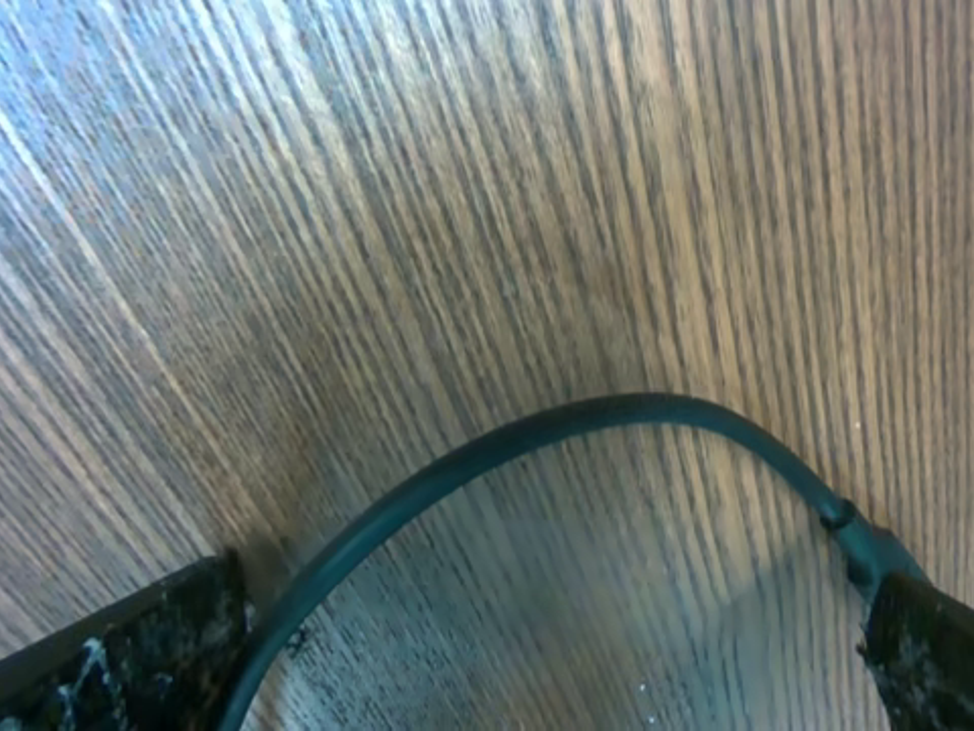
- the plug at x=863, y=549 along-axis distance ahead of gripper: 2.2 cm
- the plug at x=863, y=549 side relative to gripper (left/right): right
